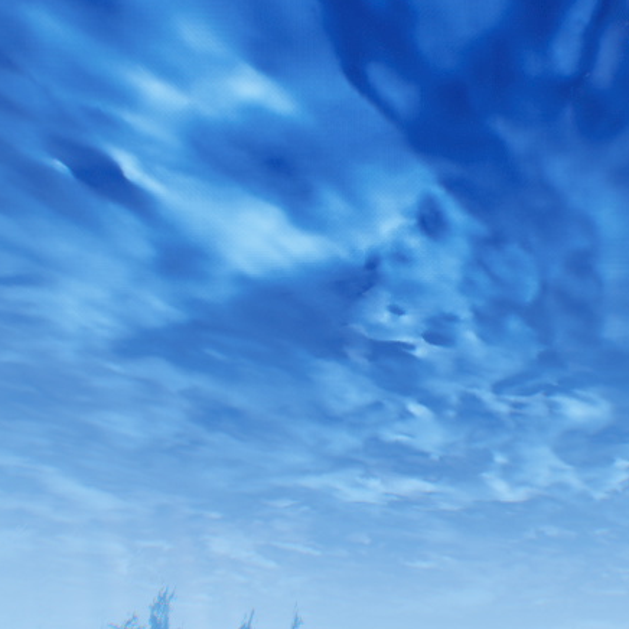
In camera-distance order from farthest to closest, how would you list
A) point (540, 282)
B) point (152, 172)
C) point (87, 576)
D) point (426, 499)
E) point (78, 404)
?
point (87, 576)
point (426, 499)
point (78, 404)
point (540, 282)
point (152, 172)

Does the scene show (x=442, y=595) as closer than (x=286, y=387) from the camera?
No

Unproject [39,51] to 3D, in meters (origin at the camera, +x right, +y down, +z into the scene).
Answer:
(-4.28, -4.18, 7.40)

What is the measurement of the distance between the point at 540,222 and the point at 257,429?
11968mm

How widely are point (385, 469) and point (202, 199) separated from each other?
13.5 meters

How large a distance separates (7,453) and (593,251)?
22.7 meters

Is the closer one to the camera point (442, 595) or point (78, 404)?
point (78, 404)

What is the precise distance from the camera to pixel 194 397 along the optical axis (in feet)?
51.3

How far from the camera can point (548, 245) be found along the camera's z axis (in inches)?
356

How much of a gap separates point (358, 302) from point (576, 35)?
689 cm

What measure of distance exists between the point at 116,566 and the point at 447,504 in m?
25.9

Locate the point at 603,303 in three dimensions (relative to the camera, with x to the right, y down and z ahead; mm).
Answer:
(6770, -262, 10137)

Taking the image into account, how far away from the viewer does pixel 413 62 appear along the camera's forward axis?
6.65 m

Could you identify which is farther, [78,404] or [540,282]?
[78,404]

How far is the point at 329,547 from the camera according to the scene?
90.9ft

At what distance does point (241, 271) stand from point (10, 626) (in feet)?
255

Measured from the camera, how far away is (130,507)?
24964 millimetres

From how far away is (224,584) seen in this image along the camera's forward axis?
37.8 m

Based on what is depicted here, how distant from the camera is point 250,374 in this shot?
14.2m

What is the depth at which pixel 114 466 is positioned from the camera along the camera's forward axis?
20.9m

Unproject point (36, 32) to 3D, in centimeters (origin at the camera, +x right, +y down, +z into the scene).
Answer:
(-421, -435, 717)

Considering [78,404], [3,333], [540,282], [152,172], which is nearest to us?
[152,172]

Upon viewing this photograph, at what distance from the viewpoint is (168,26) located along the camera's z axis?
268 inches
